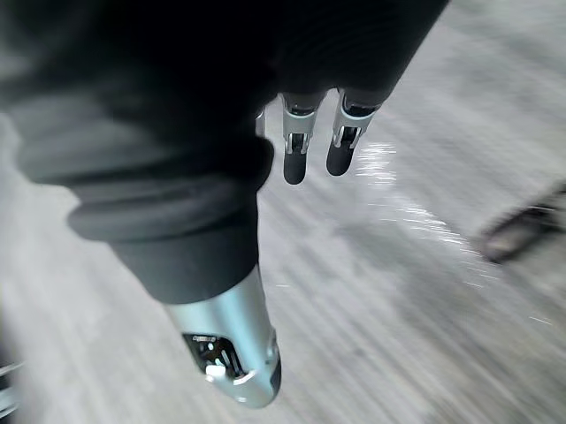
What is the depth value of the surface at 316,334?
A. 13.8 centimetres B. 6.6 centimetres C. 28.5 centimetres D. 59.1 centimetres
D. 59.1 centimetres
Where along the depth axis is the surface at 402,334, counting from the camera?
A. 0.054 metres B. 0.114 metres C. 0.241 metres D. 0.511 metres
D. 0.511 metres
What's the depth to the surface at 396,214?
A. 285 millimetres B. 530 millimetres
B. 530 millimetres
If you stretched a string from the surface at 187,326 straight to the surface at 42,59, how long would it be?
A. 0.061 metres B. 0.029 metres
A. 0.061 metres
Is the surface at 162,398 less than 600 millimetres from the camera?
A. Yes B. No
B. No
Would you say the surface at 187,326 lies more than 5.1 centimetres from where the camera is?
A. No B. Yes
B. Yes
